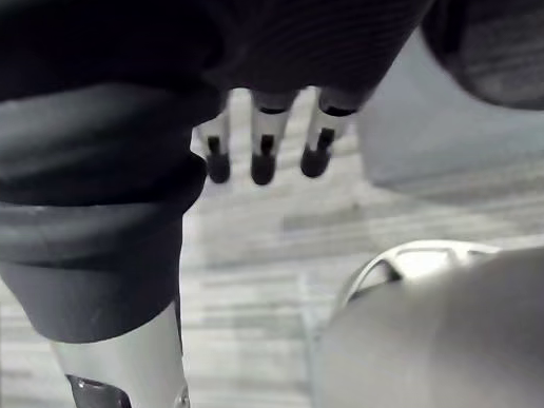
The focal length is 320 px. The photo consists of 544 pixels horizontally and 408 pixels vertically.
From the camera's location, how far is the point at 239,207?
2.186ft

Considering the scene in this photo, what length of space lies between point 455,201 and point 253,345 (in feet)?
1.463

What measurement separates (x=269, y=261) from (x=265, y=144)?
477 millimetres

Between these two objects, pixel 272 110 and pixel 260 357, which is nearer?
pixel 272 110

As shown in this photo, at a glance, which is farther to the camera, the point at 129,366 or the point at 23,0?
the point at 129,366

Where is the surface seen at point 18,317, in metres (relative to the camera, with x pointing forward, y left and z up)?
(0.849, 0.707, -0.318)

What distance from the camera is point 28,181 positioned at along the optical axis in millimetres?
45

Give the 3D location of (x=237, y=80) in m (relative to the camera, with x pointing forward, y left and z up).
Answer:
(0.080, 0.009, 0.031)

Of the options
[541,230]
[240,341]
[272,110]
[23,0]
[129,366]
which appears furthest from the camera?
[240,341]

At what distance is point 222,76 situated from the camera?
65 millimetres

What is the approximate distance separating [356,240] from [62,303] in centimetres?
55.6

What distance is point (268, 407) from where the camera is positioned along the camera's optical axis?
1.946ft

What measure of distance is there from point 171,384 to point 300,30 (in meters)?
0.085

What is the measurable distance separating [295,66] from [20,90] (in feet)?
0.195

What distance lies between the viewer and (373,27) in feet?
0.242

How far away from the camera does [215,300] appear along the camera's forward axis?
0.661 metres

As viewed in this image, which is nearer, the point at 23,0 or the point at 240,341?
the point at 23,0

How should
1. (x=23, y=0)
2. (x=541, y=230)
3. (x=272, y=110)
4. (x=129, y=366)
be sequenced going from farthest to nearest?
(x=541, y=230) → (x=272, y=110) → (x=129, y=366) → (x=23, y=0)

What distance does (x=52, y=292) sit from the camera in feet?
0.181

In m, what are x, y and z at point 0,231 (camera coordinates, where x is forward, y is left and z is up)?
(0.047, 0.042, -0.004)

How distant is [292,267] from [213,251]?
179mm

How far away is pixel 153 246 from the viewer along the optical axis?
0.199 ft

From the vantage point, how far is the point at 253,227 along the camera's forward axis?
0.650 m
